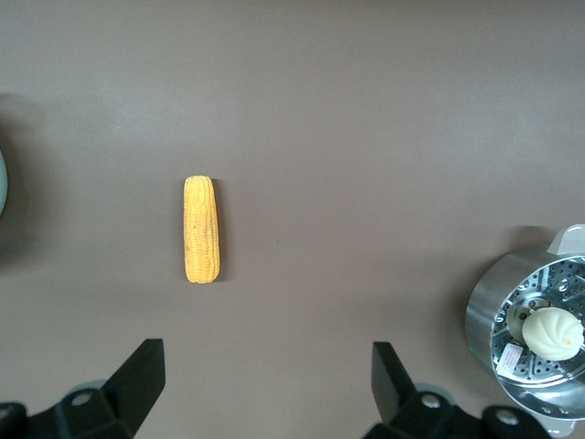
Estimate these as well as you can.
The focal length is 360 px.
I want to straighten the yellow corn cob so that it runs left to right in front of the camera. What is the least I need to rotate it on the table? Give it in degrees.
90°
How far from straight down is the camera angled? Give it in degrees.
7°
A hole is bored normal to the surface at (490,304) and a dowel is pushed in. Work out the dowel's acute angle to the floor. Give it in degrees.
2°
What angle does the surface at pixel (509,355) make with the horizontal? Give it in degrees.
6°
